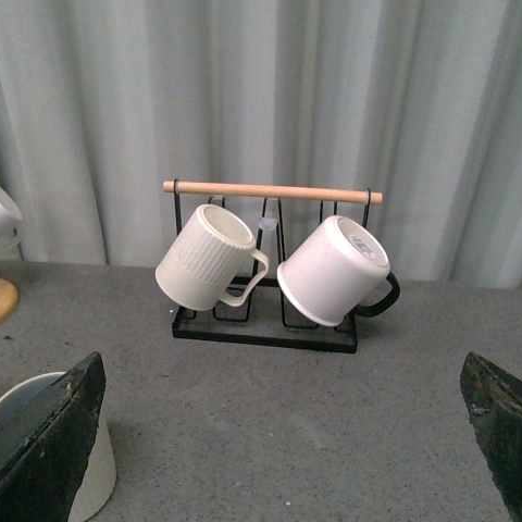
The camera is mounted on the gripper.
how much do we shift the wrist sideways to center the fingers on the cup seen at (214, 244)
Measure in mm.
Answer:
34 mm left.
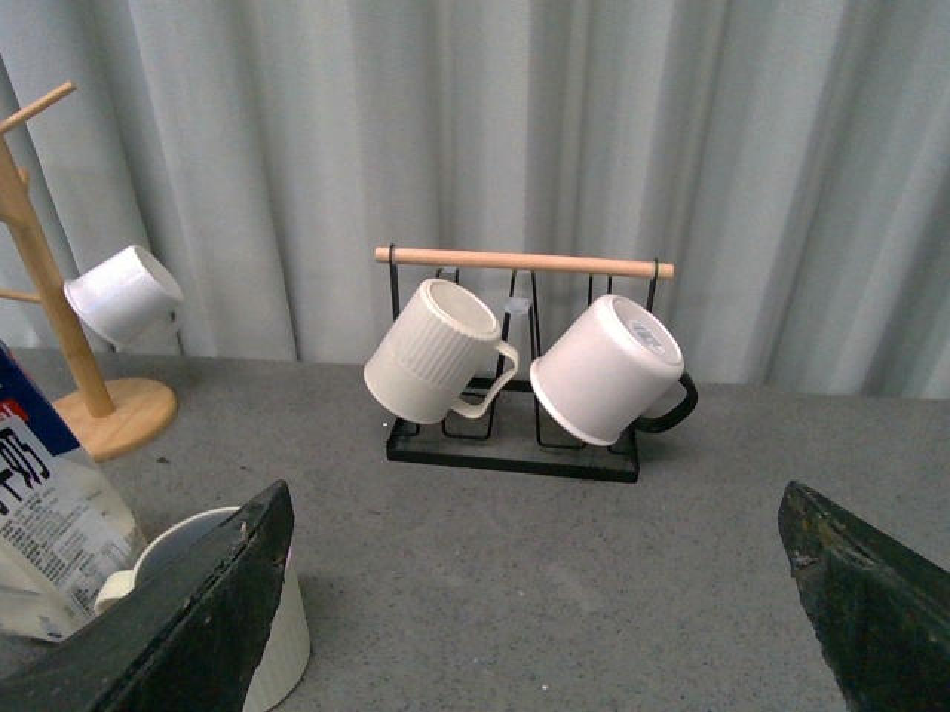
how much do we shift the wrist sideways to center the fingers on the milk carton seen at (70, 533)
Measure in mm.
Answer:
239 mm left.
